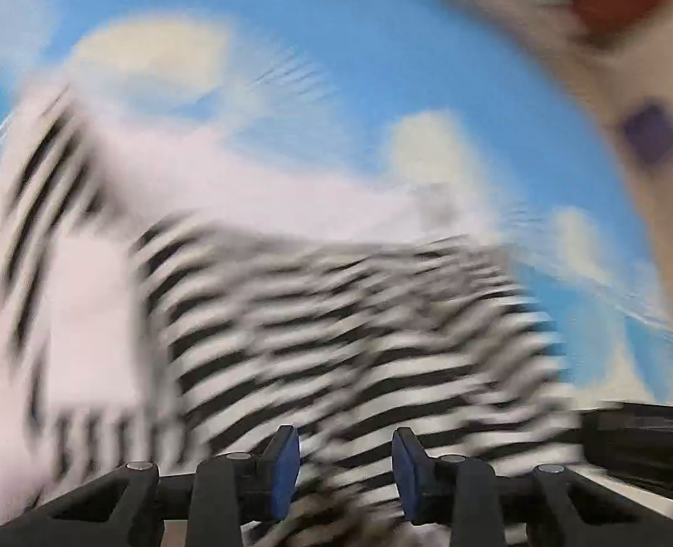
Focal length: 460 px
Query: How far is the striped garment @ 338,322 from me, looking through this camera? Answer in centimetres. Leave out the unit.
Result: 29.2
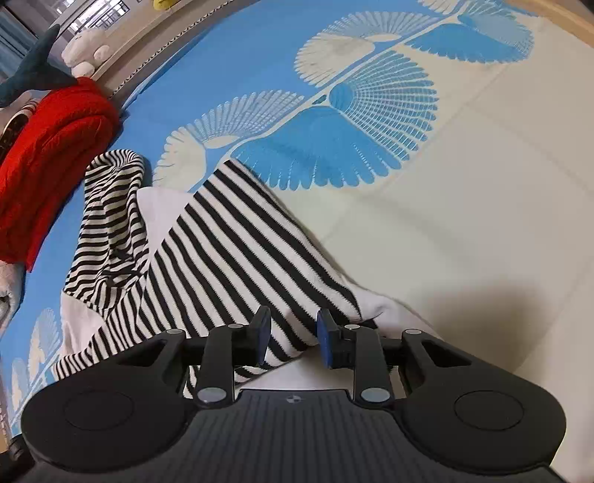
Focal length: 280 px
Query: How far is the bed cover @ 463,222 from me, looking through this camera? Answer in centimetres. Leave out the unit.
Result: 18.6
